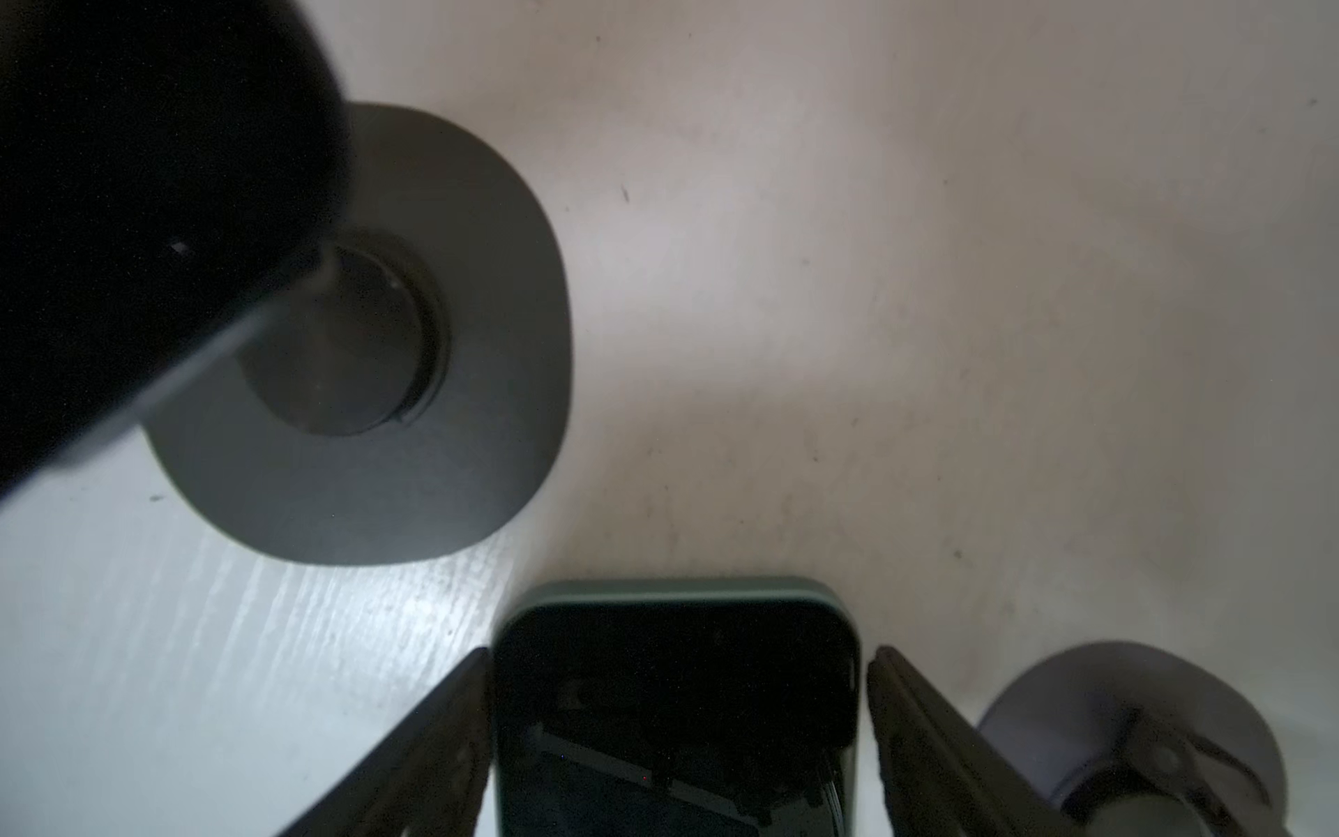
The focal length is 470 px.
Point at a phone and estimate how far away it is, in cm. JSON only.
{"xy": [676, 695], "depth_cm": 9.3}
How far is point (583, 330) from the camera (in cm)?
9.2
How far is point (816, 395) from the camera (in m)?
0.10
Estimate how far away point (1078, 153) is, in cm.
9.6
